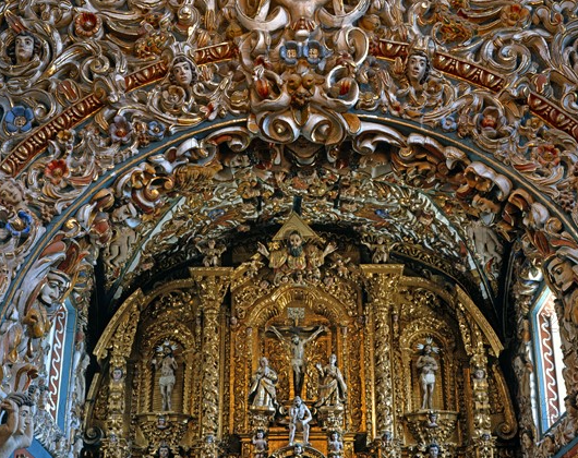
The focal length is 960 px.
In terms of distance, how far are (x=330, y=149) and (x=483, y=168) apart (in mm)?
1602

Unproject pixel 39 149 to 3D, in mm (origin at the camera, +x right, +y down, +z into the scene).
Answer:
(-2512, -797, 9671)

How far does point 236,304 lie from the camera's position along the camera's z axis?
46.5 ft

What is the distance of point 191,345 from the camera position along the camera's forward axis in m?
14.0

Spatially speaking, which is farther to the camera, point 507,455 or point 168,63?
point 507,455

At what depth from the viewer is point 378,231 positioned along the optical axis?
45.7 ft

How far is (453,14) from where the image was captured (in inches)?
395

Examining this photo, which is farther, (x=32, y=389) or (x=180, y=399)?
(x=180, y=399)

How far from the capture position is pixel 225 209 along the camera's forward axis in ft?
43.5

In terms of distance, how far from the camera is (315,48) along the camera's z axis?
9969 millimetres

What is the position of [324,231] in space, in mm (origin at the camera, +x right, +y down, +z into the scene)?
(529, 41, 14294)

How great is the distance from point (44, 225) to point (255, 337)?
5.28 meters

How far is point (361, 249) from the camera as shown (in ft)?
47.2

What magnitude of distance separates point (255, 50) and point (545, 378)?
5891 mm

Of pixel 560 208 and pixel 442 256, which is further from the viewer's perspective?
pixel 442 256

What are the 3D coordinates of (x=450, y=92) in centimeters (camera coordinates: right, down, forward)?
(167, -141, 986)

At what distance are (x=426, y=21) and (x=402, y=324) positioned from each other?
5.41 m

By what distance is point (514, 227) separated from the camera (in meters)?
10.0

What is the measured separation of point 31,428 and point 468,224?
6.21 m

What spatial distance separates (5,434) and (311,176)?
475 cm

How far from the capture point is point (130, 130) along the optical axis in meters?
9.77
